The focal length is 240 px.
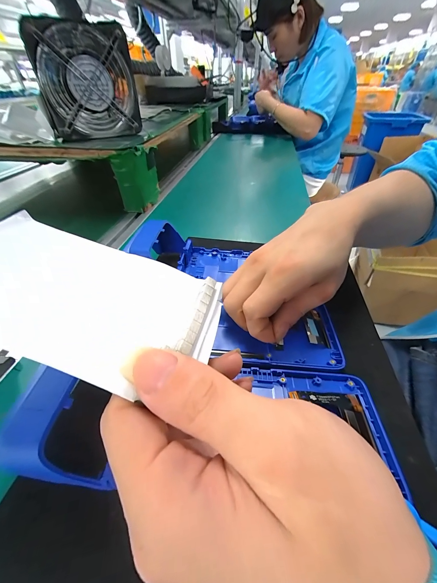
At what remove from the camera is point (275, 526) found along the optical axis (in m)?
0.062

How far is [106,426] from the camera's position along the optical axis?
8.5 centimetres

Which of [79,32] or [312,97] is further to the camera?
[312,97]

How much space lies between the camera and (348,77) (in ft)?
2.900

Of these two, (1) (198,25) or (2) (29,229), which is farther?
(1) (198,25)

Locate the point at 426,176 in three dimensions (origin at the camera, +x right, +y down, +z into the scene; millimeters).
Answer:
(233, -129, 270)

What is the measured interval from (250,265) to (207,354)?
10.3 centimetres

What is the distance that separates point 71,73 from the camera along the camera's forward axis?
1.263 ft

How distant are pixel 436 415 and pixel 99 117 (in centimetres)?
65.8

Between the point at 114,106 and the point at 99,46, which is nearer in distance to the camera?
the point at 99,46

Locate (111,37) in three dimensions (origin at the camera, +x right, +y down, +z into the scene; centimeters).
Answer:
(-16.9, -39.9, 37.9)

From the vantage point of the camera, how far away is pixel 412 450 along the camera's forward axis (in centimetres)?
26.1

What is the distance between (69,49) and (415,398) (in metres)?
0.668

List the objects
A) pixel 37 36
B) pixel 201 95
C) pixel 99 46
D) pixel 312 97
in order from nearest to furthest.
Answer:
1. pixel 37 36
2. pixel 99 46
3. pixel 312 97
4. pixel 201 95

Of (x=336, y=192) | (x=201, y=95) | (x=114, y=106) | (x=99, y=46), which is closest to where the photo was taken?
(x=99, y=46)

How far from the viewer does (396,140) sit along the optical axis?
2133 millimetres

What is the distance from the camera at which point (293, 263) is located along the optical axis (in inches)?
6.94

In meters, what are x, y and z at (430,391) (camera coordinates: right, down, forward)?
(0.240, 0.114, 0.274)

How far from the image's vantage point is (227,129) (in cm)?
114.1

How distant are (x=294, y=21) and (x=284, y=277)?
1.171 m

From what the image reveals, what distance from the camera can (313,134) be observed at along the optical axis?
0.949m

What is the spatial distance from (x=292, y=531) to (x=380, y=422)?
0.141 metres

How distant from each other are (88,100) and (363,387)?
1.869ft
